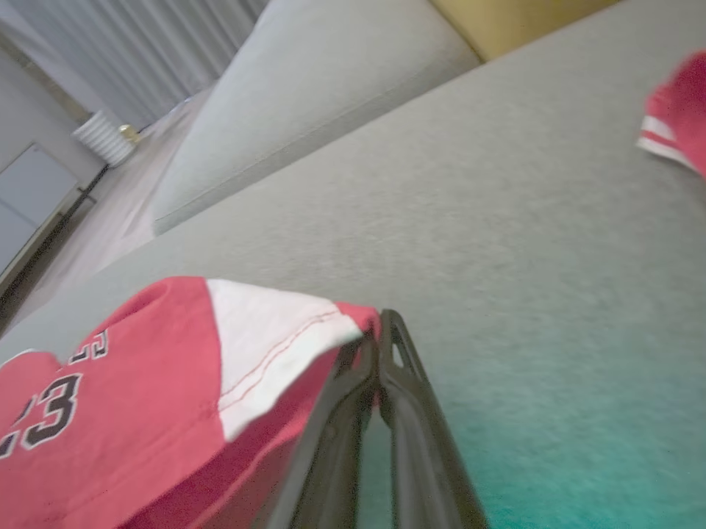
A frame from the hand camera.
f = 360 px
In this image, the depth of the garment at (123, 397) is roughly 11.7 centimeters.
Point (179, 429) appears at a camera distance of 10.3 centimeters.
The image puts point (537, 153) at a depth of 17.6 centimeters.
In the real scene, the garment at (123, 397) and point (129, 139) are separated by 385.0 centimeters, point to point.
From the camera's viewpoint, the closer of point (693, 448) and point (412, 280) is point (693, 448).
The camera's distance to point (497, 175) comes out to 17.9 centimeters.
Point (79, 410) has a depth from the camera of 12.0 centimeters.
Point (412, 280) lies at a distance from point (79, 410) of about 13.2 centimeters.
